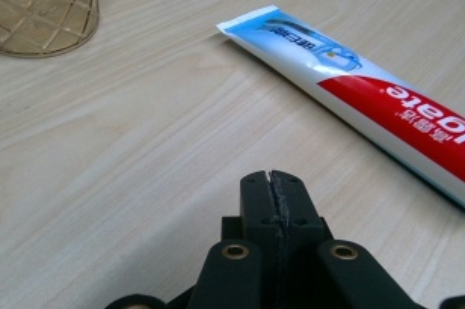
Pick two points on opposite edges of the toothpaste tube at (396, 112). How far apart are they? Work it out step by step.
Physical size ≈ 3.4 cm
Opposite edges: (378, 144), (411, 88)
Size in the image = √((411 − 378)² + (144 − 88)²) = 65 px
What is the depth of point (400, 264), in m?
0.155
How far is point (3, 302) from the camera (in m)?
0.119
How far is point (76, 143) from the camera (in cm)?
15.7
